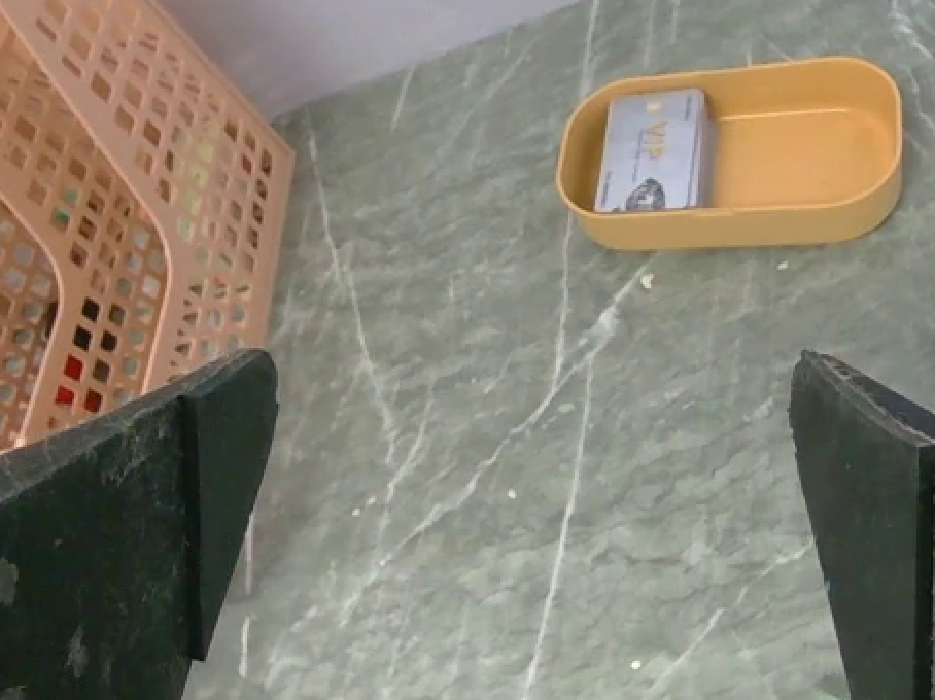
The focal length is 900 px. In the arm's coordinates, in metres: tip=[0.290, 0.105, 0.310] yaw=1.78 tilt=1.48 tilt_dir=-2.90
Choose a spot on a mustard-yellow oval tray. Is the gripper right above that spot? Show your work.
Mustard-yellow oval tray: pixel (828, 161)
Where the gripper would land: (782, 684)
Offset right in the picture: about 0.062 m
Offset up in the picture: about 0.270 m
Picture right, in the arm's axes = (cos(yaw), sin(yaw)) = (cos(1.78), sin(1.78)) = (-0.208, 0.978)
Picture up, in the arm's axes = (-sin(yaw), cos(yaw)) = (-0.978, -0.208)
Move = offset right * picture right + offset up * picture up = 0.062 * (-0.208, 0.978) + 0.270 * (-0.978, -0.208) = (-0.277, 0.004) m
Target = tip + move = (0.290, 0.105) + (-0.277, 0.004) = (0.013, 0.109) m
Length of the move = sqrt((-0.277)^2 + 0.004^2) = 0.277 m
Lined up (within 0.02 m)? 0.277 >= 0.02, so no
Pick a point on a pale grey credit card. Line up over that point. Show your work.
Pale grey credit card: pixel (651, 149)
Where the gripper would land: (782, 684)
Offset right in the picture: about -0.033 m
Offset up in the picture: about 0.281 m
Picture right, in the arm's axes = (cos(yaw), sin(yaw)) = (cos(1.78), sin(1.78)) = (-0.208, 0.978)
Picture up, in the arm's axes = (-sin(yaw), cos(yaw)) = (-0.978, -0.208)
Move = offset right * picture right + offset up * picture up = -0.033 * (-0.208, 0.978) + 0.281 * (-0.978, -0.208) = (-0.268, -0.091) m
Target = tip + move = (0.290, 0.105) + (-0.268, -0.091) = (0.022, 0.014) m
Length of the move = sqrt((-0.268)^2 + (-0.091)^2) = 0.283 m
Lined up to begin with (within 0.02 m)? 0.283 >= 0.02, so no
